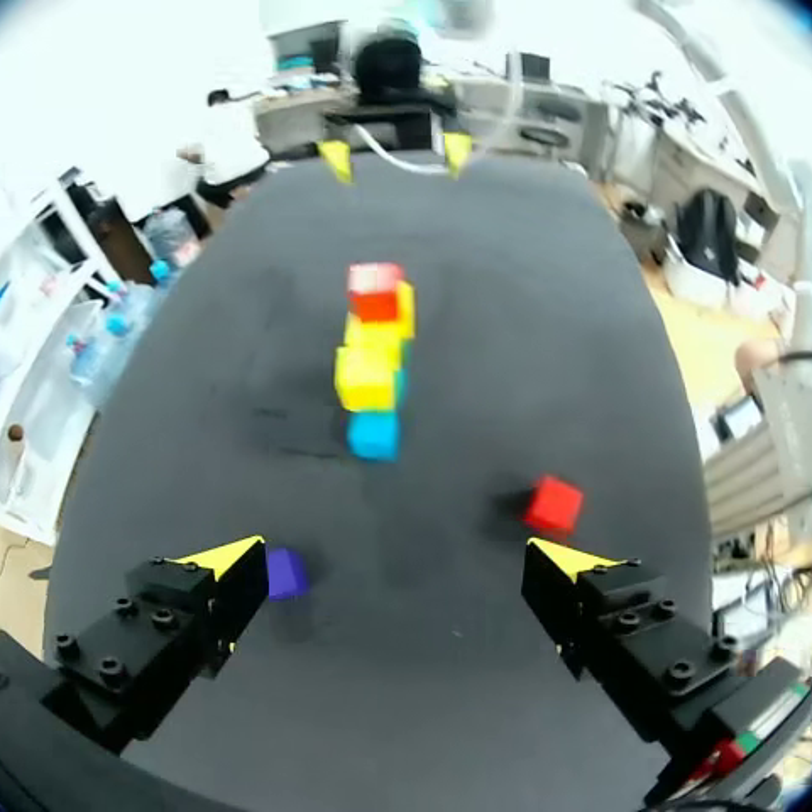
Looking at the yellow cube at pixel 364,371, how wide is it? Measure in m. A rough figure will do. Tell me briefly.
The physical width of the yellow cube at pixel 364,371 comes out to 0.04 metres.

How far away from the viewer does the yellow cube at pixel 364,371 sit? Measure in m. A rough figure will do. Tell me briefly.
The range from the camera to the yellow cube at pixel 364,371 is 0.22 metres.

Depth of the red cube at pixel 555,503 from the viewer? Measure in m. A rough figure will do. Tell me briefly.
The red cube at pixel 555,503 lies at roughly 0.22 metres from the camera.

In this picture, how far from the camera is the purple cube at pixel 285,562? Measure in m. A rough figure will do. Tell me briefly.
The z-distance from the camera to the purple cube at pixel 285,562 is 0.22 metres.

